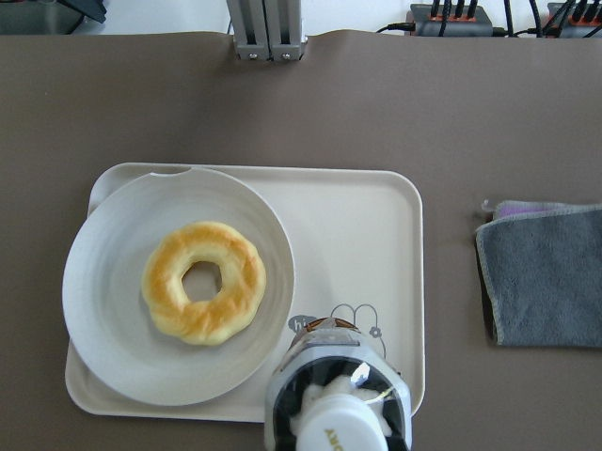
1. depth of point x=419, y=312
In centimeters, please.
Looks like 38.7 cm.
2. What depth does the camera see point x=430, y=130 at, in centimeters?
Around 42.7 cm.
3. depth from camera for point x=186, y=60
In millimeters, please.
Estimated at 447 mm.
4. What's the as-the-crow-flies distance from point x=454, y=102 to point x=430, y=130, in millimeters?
That's roughly 39 mm.
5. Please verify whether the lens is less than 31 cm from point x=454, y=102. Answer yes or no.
no
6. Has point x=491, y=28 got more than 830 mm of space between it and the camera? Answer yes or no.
no
